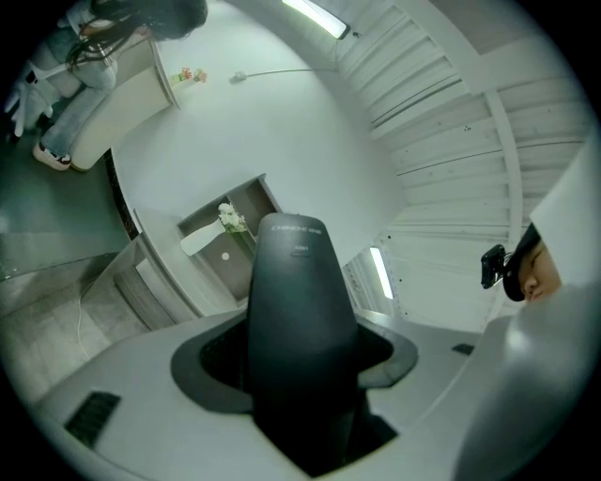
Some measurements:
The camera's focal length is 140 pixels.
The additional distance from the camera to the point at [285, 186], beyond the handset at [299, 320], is 93.1 centimetres.
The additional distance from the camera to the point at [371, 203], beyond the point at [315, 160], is 25.8 centimetres.
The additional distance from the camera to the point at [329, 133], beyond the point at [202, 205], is 29.9 centimetres.
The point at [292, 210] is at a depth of 103.3 centimetres.
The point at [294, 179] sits 102.2 centimetres from the camera.
